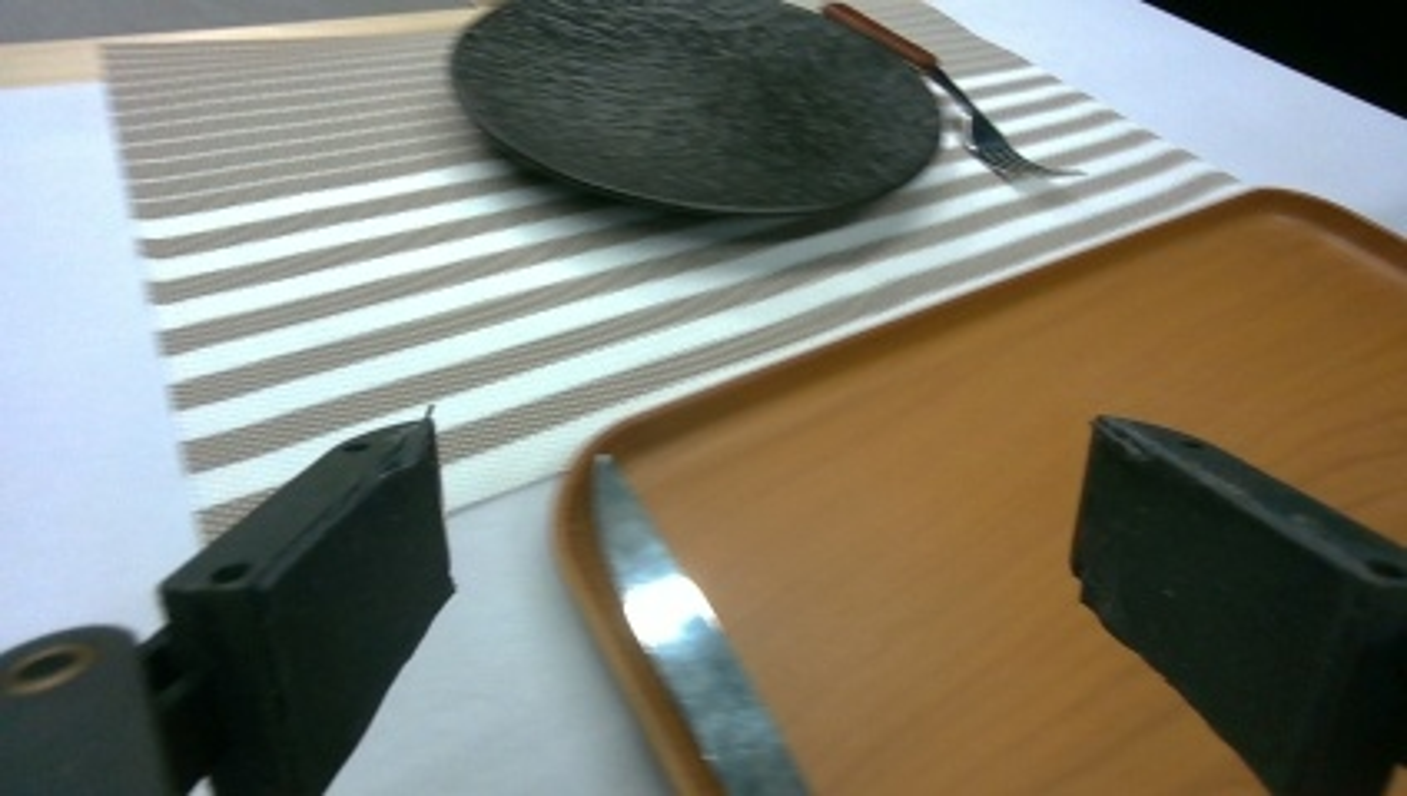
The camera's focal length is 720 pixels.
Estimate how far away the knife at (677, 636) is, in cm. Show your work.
Real size ≈ 1.7 cm
Edges: (648, 653), (714, 616)
Apparent size = √((714 - 648)² + (653 - 616)²) = 76 px
Depth = focal length · real size / apparent size = 720 · 1.7 / 76 = 16.1 cm
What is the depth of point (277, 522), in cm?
6.8
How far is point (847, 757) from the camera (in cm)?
14.5
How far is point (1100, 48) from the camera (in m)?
0.48
